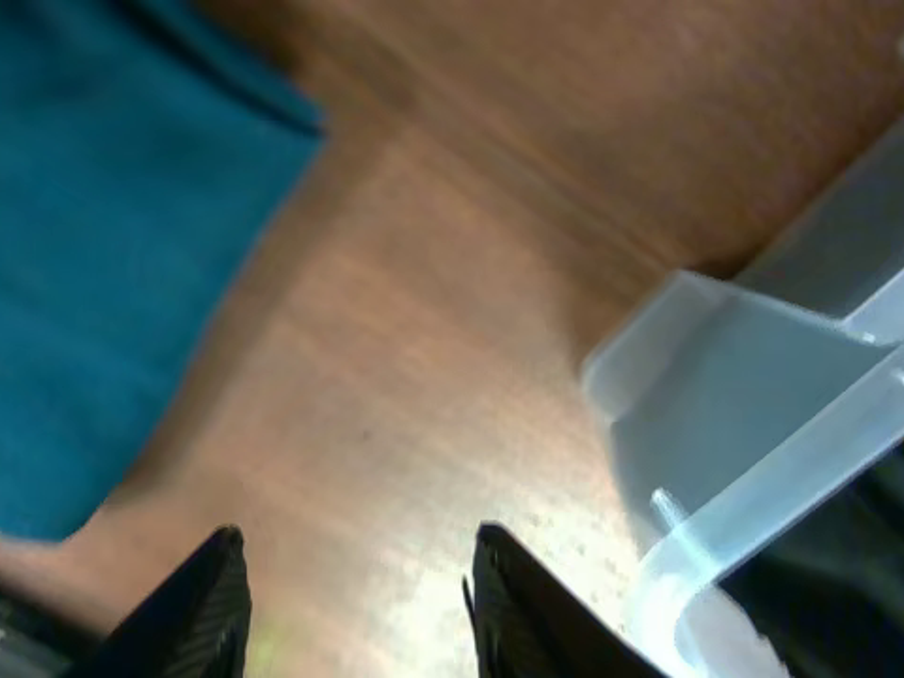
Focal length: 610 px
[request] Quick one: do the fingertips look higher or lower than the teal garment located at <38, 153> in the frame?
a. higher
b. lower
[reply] b.
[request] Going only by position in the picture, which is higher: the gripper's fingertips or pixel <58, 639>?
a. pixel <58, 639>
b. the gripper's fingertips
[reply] b.
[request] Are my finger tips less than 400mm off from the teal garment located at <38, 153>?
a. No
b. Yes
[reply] b.
